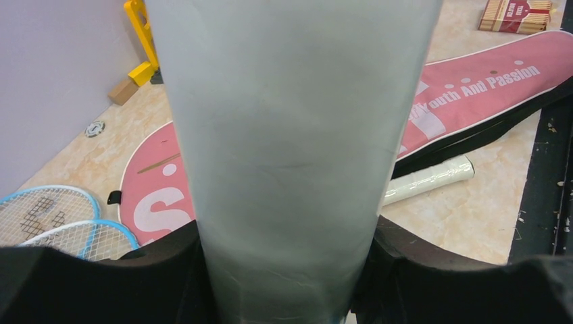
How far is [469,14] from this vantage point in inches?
21.18

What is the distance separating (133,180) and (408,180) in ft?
1.254

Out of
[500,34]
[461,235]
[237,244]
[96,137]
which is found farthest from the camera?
[96,137]

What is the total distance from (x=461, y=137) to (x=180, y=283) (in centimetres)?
39.1

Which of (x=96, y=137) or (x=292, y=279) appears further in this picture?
(x=96, y=137)

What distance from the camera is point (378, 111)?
0.204ft

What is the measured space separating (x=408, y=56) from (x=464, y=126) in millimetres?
373

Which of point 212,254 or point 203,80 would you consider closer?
point 203,80

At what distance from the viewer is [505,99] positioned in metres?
0.379

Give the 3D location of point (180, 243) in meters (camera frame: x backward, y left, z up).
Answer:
(-0.089, 0.034, -0.025)

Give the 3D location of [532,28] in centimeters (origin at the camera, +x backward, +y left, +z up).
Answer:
(-46.8, -39.2, 21.7)

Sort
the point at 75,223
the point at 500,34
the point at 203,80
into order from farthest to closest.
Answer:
the point at 500,34 → the point at 75,223 → the point at 203,80

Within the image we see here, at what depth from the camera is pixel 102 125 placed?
0.564 meters

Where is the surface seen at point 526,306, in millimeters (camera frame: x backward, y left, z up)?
(-39, -32, -20)

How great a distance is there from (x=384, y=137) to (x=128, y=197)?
431mm

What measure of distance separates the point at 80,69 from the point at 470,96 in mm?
651

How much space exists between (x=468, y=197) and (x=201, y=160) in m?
0.364

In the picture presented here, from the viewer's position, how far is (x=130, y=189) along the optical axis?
419 mm

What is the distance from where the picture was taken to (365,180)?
0.072 m

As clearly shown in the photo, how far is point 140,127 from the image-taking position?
0.539 meters

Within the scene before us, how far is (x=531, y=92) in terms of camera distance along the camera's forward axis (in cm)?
38.0

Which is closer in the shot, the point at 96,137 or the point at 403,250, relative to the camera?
the point at 403,250

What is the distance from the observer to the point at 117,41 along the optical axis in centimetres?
57.1
